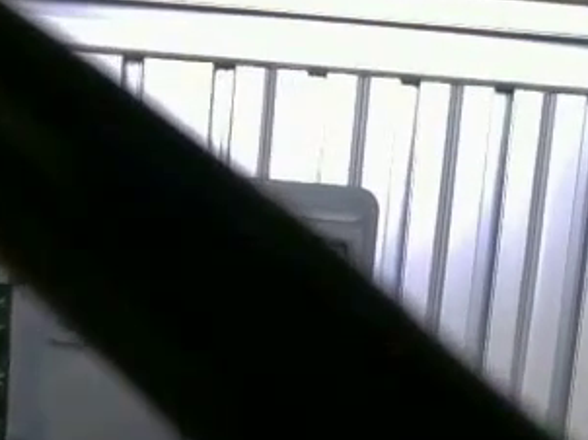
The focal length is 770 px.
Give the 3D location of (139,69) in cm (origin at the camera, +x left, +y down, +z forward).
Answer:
(6.7, -6.5, 33.0)

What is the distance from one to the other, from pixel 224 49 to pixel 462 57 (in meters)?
0.10

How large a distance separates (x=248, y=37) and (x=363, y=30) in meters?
0.05

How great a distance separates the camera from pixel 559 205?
33.4cm

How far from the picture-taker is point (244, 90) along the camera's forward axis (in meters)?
0.33

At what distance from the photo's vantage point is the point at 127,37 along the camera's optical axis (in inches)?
12.88

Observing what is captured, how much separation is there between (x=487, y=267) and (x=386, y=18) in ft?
0.38

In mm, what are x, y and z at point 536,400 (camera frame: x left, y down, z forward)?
(-107, 80, 341)

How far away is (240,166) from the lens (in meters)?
0.33

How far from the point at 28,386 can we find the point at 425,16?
0.23 meters

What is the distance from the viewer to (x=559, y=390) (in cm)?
34.0

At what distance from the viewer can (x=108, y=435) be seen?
329 millimetres

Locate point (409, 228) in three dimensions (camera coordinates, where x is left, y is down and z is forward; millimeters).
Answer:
(-50, 4, 334)

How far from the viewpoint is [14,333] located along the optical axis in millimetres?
323

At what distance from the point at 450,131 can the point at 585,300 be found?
95 millimetres

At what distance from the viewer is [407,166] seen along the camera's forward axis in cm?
33.2

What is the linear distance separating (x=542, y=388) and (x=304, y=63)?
17.6 centimetres

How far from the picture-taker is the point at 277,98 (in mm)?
329
